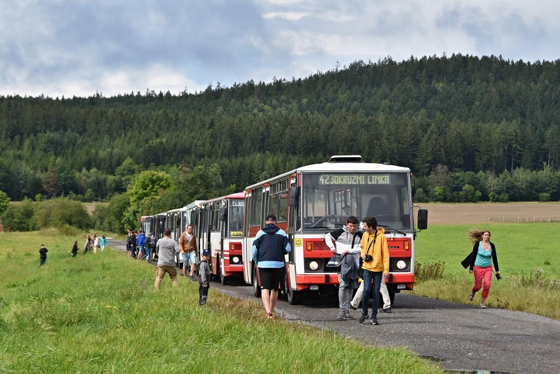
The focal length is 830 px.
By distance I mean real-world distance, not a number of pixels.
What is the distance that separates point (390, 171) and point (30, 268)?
36.8 metres

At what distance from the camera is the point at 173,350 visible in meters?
9.38

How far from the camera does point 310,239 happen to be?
58.3 ft

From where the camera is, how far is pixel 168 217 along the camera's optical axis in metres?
50.4

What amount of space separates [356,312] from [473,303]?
3.88 meters

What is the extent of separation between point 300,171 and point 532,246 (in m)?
41.8

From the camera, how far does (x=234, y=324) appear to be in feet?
37.4

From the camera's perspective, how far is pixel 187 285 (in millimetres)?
22453

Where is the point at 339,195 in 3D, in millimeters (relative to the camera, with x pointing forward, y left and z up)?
(18172, -1304, -192)

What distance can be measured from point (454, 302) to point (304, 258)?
4588mm

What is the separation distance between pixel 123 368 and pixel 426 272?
19.7 meters

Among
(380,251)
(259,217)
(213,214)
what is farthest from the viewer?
(213,214)

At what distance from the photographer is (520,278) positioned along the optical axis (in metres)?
24.5

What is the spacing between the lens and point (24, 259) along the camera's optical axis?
6325cm

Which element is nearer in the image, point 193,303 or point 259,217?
point 193,303

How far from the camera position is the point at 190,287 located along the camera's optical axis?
2136 centimetres

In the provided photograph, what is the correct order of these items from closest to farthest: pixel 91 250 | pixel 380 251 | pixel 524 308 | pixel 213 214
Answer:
pixel 380 251
pixel 524 308
pixel 213 214
pixel 91 250

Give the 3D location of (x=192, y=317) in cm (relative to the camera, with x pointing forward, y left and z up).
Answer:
(1229, 130, -194)

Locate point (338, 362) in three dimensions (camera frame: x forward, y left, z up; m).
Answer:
(8.41, -0.60, -1.79)

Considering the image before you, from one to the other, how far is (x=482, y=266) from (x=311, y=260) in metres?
3.95

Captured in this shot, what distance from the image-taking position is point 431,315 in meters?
16.0

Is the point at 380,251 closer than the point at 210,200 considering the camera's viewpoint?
Yes

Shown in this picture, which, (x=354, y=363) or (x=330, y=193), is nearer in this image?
(x=354, y=363)
